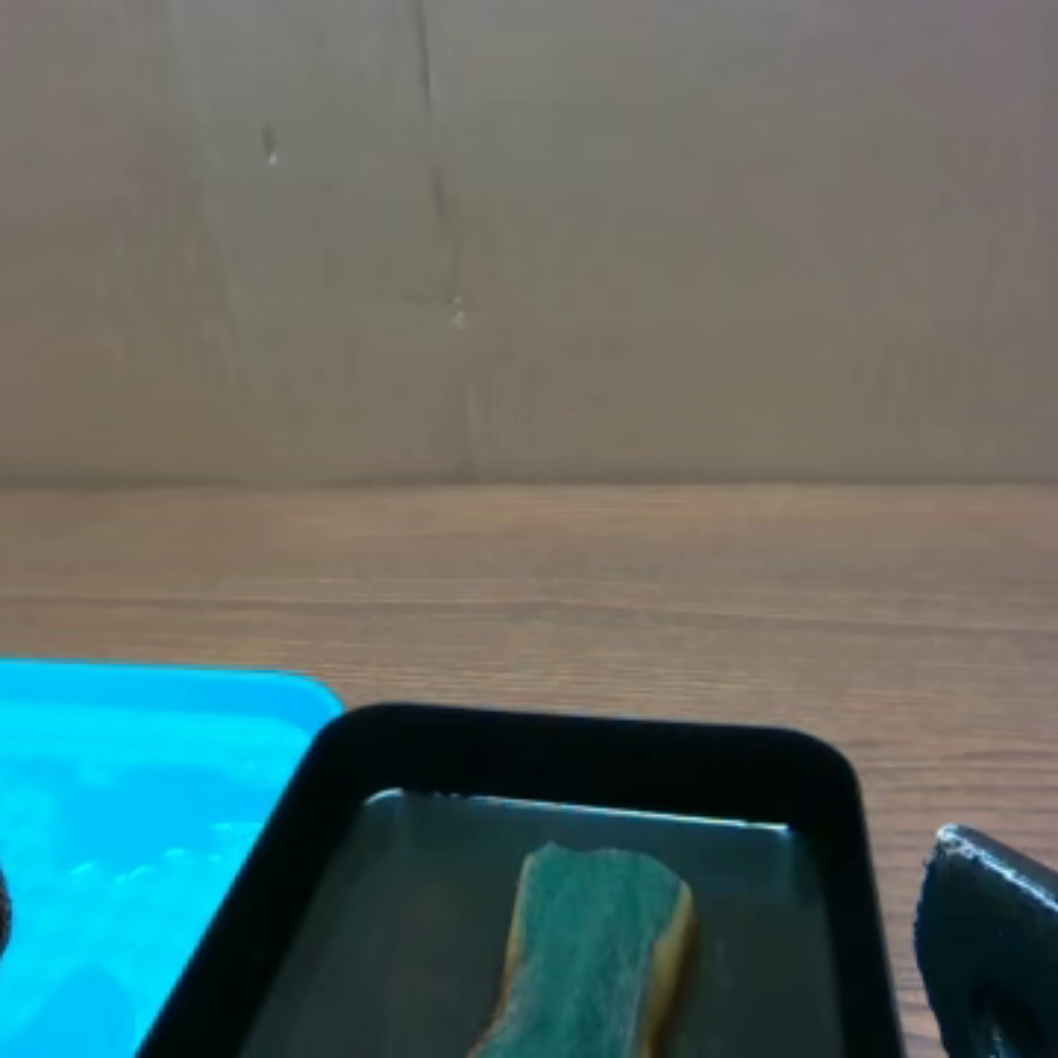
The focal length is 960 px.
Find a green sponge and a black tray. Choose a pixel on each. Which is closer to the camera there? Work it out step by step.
Green sponge: pixel (603, 906), depth ≈ 27.4 cm
Black tray: pixel (351, 956), depth ≈ 30.3 cm
Depths: 27.4 < 30.3
Closer: green sponge
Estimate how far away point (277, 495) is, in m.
0.668
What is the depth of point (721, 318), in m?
0.570
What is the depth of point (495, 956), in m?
0.299
